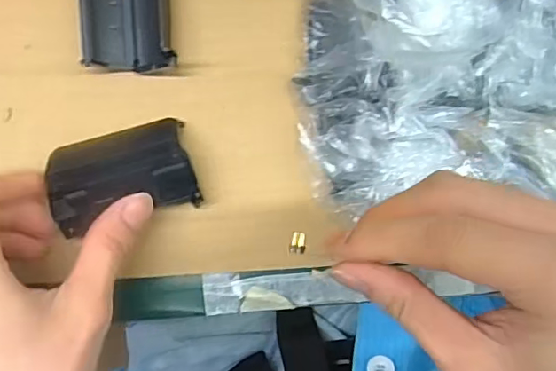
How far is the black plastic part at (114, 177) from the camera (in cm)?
26.7
